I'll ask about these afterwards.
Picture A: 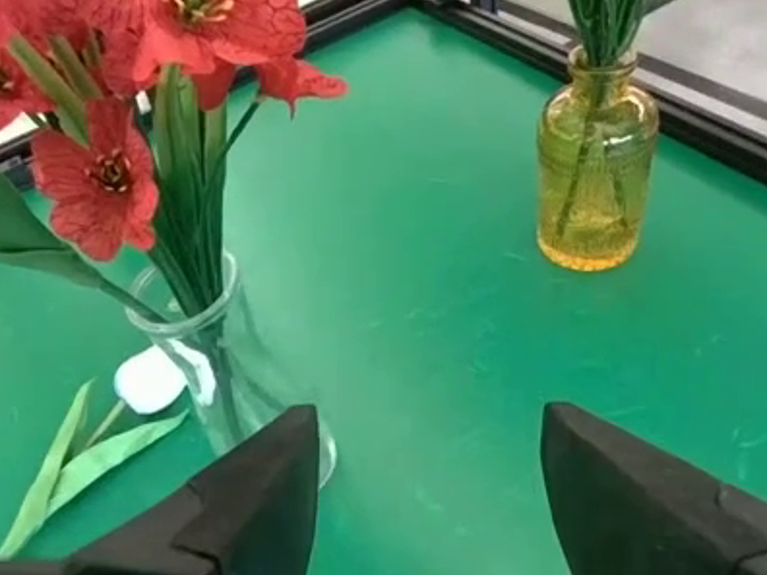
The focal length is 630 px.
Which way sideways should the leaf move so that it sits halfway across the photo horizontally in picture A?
right
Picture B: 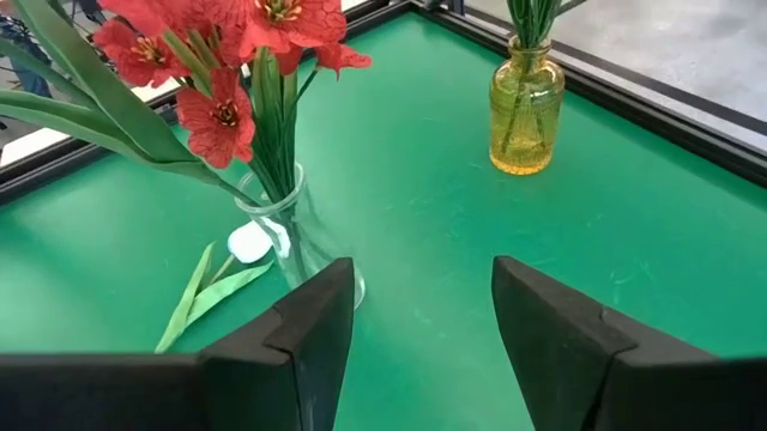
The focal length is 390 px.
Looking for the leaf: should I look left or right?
left
